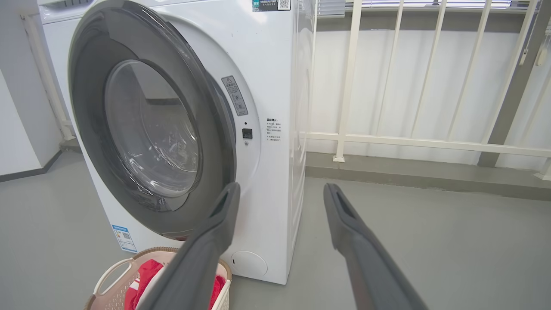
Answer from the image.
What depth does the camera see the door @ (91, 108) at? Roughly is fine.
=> 19 inches
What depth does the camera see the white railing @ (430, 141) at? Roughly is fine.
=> 47 inches
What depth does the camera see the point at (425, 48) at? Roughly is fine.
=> 43 inches
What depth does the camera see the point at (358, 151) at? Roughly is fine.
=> 54 inches
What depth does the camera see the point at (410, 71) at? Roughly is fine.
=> 45 inches
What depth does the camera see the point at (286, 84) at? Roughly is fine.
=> 15 inches
